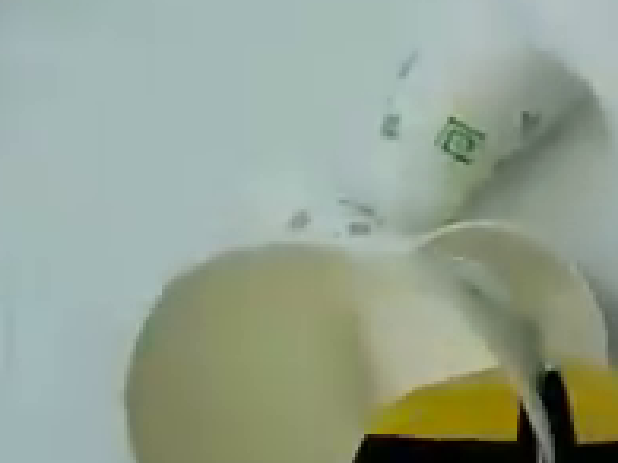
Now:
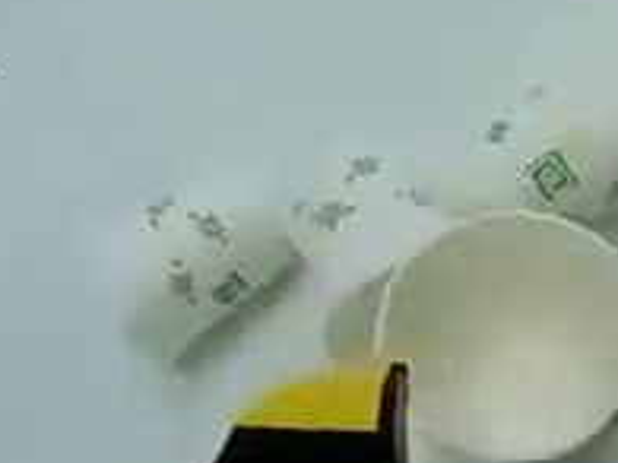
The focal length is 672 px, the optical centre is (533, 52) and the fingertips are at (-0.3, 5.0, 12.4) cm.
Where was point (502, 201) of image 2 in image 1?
[429, 187]
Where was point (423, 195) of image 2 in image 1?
[363, 202]
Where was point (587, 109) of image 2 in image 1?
[460, 65]
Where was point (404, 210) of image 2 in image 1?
[353, 247]
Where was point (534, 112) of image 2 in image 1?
[411, 94]
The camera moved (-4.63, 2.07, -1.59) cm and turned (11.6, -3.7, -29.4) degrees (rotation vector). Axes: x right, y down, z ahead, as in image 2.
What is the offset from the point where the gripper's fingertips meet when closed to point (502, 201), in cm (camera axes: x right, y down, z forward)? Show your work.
Same point in image 1: (429, 187)
Lens distortion: small
Without the rotation = (429, 187) rotated by (-11.6, 3.7, 29.4) degrees = (377, 266)
Disparity in x = 377 - 502 = -125 px
Pixels from centre = 377 - 533 = -156 px
Depth = (focal length * move right - pixels from centre * move ahead) / disparity = (672 * (-4.63) - (-156) * (-1.59)) / (-125) = (-3111.36 - 248.04) / (-125) = -3359.4 / (-125) = 26.9 cm
Right of the camera = (x - centre x) * depth / focal length = (502 - 533) * 26.9 / 672 = -1.2 cm
Down from the camera = (y - centre y) * depth / focal length = (201 - 52) * 26.9 / 672 = 6.0 cm
From the fingertips = (right, down, depth) - fingertips = (-1.2, 6.0, 26.9) - (-0.3, 5.0, 12.4) = (-0.9, 1.0, 14.5) cm
Between the fingers? no
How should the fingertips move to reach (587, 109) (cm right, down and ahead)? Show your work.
Same point in image 1: (460, 65)
Lens distortion: small
Without the rotation = (460, 65) rotated by (-11.6, 3.7, 29.4) degrees = (469, 170)
Disparity in x = 469 - 587 = -118 px
Pixels from centre = 469 - 533 = -64 px
Depth = (focal length * move right - pixels from centre * move ahead) / disparity = (672 * (-4.63) - (-64) * (-1.59)) / (-118) = (-3111.36 - 101.76) / (-118) = -3213.12 / (-118) = 27.2 cm
Right of the camera = (x - centre x) * depth / focal length = (587 - 533) * 27.2 / 672 = 2.2 cm
Down from the camera = (y - centre y) * depth / focal length = (109 - 52) * 27.2 / 672 = 2.3 cm
From the fingertips = (right, down, depth) - fingertips = (2.2, 2.3, 27.2) - (-0.3, 5.0, 12.4) = (2.5, -2.7, 14.8) cm
Between the fingers? no
